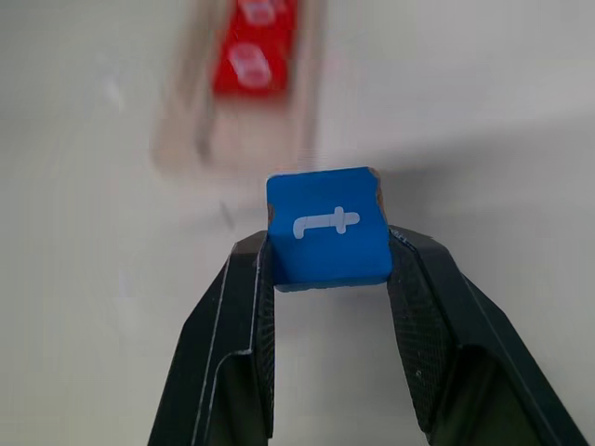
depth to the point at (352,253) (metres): 0.090
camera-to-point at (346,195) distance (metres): 0.098
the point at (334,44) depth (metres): 0.170
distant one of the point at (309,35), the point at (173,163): point at (309,35)
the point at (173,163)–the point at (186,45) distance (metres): 0.061
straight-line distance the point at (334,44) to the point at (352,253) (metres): 0.121
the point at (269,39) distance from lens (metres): 0.164
